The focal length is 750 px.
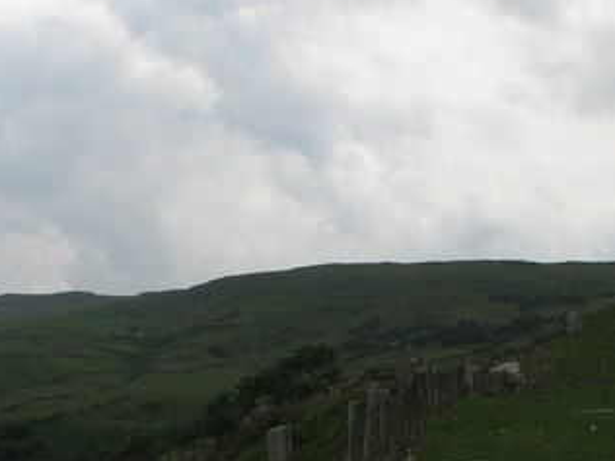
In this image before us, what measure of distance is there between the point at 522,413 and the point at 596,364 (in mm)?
23756

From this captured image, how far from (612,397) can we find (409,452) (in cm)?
1689

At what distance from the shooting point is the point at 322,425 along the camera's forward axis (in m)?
39.9

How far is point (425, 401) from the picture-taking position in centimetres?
3273

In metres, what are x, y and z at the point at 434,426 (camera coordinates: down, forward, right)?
(8.58, 31.65, 5.55)

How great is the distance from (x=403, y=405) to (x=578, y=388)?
2679 centimetres

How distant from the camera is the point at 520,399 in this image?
40183 mm

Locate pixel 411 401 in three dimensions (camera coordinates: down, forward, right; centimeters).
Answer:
(618, 2630, 376)

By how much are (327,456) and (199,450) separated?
52226 millimetres

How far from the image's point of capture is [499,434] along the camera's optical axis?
2765 centimetres

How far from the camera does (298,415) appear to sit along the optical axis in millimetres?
55831

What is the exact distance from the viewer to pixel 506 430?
28.5 metres

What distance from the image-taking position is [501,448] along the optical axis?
24539 mm

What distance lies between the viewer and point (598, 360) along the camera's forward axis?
5535 cm

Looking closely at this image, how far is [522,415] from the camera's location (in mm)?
33242

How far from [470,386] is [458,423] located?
44.7 ft

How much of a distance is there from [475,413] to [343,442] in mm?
7717

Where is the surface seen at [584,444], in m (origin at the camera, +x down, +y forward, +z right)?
(7.19, 23.57, 9.22)
